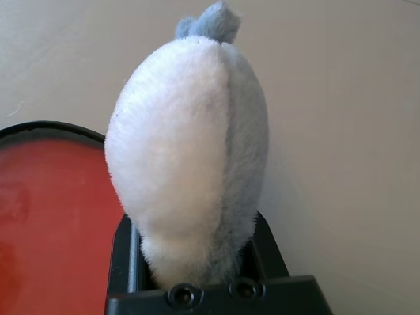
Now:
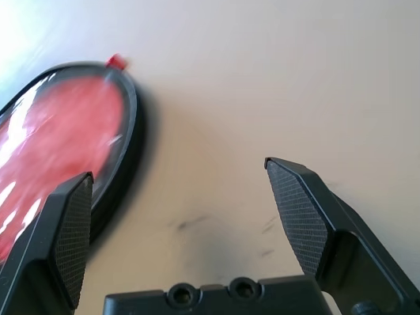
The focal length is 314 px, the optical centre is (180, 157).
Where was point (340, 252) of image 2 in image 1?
on the gripper
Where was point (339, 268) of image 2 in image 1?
on the gripper
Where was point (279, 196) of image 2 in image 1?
out of view
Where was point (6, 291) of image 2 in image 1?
on the gripper
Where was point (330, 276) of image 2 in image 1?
on the gripper
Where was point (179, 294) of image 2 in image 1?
on the gripper
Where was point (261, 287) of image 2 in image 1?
on the gripper
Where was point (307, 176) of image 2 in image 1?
on the gripper
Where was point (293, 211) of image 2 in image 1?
on the gripper
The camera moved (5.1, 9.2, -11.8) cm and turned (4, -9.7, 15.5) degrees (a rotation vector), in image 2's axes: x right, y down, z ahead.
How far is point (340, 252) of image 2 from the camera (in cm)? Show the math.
In image 1: it moves with the camera, so can't triangulate
Estimated depth ≈ 8.7 cm
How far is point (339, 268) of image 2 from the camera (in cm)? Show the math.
In image 1: it moves with the camera, so can't triangulate
Estimated depth ≈ 8.9 cm
